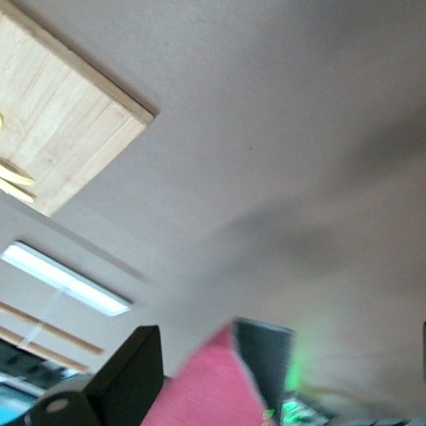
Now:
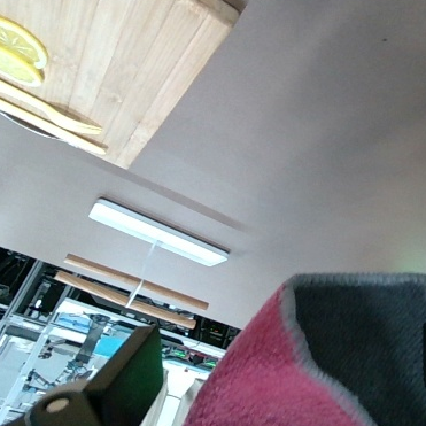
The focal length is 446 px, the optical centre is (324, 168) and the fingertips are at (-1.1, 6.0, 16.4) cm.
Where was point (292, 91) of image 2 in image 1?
[191, 173]
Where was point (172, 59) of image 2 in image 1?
[102, 139]
